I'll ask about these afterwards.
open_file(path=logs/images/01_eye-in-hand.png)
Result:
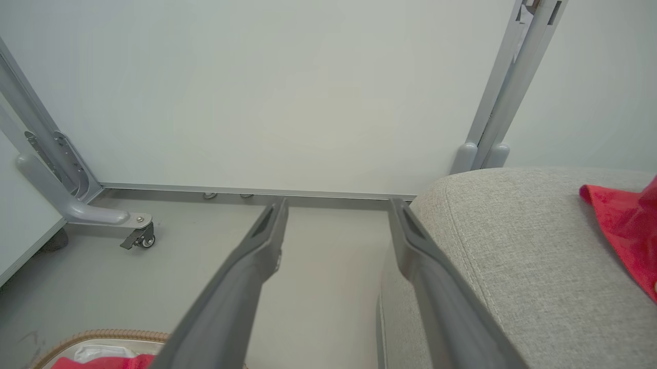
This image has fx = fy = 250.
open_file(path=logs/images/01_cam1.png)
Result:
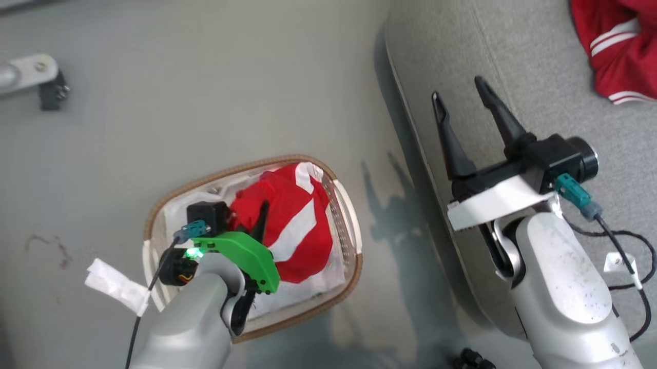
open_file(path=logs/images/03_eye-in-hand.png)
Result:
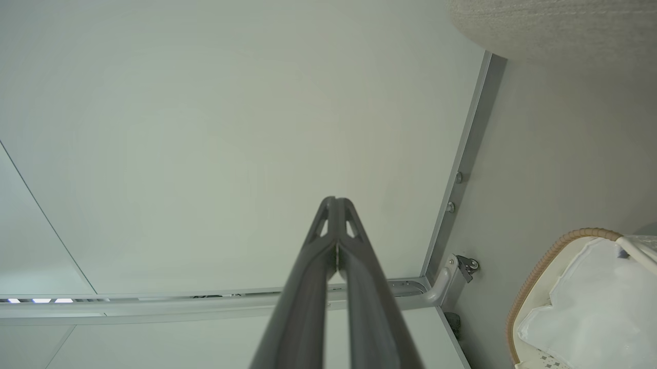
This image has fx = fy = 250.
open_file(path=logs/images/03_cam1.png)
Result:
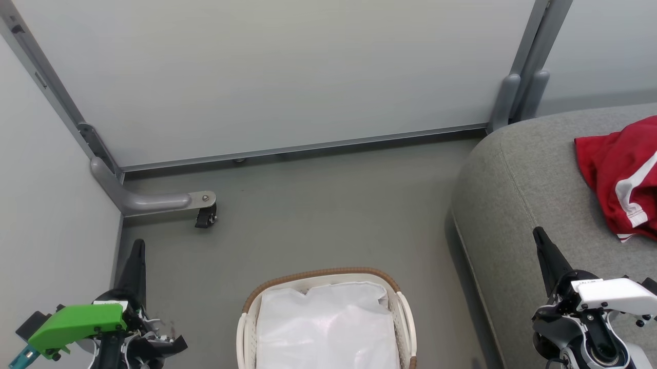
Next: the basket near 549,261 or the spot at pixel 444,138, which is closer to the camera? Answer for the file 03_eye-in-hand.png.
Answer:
basket near 549,261
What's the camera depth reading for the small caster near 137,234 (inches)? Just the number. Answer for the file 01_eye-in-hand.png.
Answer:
22.3
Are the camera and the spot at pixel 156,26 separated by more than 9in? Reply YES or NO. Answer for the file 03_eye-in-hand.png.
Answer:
YES
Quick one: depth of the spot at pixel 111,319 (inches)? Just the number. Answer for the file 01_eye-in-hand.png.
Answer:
18.4
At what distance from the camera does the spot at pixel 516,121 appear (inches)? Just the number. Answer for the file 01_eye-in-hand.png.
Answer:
19.4
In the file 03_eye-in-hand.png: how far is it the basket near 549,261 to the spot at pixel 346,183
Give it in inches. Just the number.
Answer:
17.8
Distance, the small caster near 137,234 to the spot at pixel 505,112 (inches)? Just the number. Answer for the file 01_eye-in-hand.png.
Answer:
32.7
